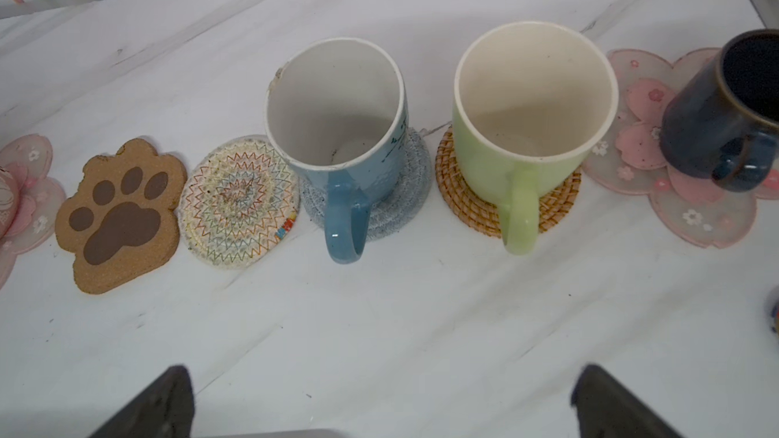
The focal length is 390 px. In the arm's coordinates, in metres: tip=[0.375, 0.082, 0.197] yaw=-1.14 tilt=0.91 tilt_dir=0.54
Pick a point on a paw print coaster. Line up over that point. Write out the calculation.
Paw print coaster: at (121, 213)
Spot straight below the gripper: (416, 370)
Gap right in the image ≈ -0.245 m
Gap up in the image ≈ 0.115 m
Image right, in the arm's axes = (cos(yaw), sin(yaw)) = (cos(-1.14), sin(-1.14)) = (0.418, -0.909)
Image up, in the arm's axes = (-sin(yaw), cos(yaw)) = (0.909, 0.418)
Move = gap right × image right + gap up × image up = -0.245 × (0.418, -0.909) + 0.115 × (0.909, 0.418) = (0.002, 0.271) m
Goal = tip + move = (0.375, 0.082) + (0.002, 0.271) = (0.377, 0.353) m
Length of the move = √(0.002² + 0.271²) = 0.271 m
Lined up already (within 0.02 m)? 0.271 ≥ 0.02, so no
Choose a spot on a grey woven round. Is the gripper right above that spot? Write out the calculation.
Grey woven round: at (406, 199)
Spot straight below the gripper: (416, 370)
Gap right in the image ≈ -0.001 m
Gap up in the image ≈ 0.112 m
Image right, in the arm's axes = (cos(yaw), sin(yaw)) = (cos(-1.14), sin(-1.14)) = (0.418, -0.909)
Image up, in the arm's axes = (-sin(yaw), cos(yaw)) = (0.909, 0.418)
Move = gap right × image right + gap up × image up = -0.001 × (0.418, -0.909) + 0.112 × (0.909, 0.418) = (0.101, 0.048) m
Goal = tip + move = (0.375, 0.082) + (0.101, 0.048) = (0.476, 0.130) m
Length of the move = √(0.101² + 0.048²) = 0.112 m
Lined up (within 0.02 m)? 0.112 ≥ 0.02, so no
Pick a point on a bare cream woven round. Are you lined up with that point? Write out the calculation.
Bare cream woven round: at (238, 201)
Spot straight below the gripper: (416, 370)
Gap right in the image ≈ -0.139 m
Gap up in the image ≈ 0.118 m
Image right, in the arm's axes = (cos(yaw), sin(yaw)) = (cos(-1.14), sin(-1.14)) = (0.418, -0.909)
Image up, in the arm's axes = (-sin(yaw), cos(yaw)) = (0.909, 0.418)
Move = gap right × image right + gap up × image up = -0.139 × (0.418, -0.909) + 0.118 × (0.909, 0.418) = (0.049, 0.176) m
Goal = tip + move = (0.375, 0.082) + (0.049, 0.176) = (0.424, 0.258) m
Length of the move = √(0.049² + 0.176²) = 0.183 m
Lined up (within 0.02 m)? 0.183 ≥ 0.02, so no
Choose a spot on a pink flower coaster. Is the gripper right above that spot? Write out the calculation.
Pink flower coaster: at (32, 174)
Spot straight below the gripper: (416, 370)
Gap right in the image ≈ -0.355 m
Gap up in the image ≈ 0.159 m
Image right, in the arm's axes = (cos(yaw), sin(yaw)) = (cos(-1.14), sin(-1.14)) = (0.418, -0.909)
Image up, in the arm's axes = (-sin(yaw), cos(yaw)) = (0.909, 0.418)
Move = gap right × image right + gap up × image up = -0.355 × (0.418, -0.909) + 0.159 × (0.909, 0.418) = (-0.004, 0.389) m
Goal = tip + move = (0.375, 0.082) + (-0.004, 0.389) = (0.371, 0.471) m
Length of the move = √((-0.004)² + 0.389²) = 0.389 m
Lined up (within 0.02 m)? 0.389 ≥ 0.02, so no
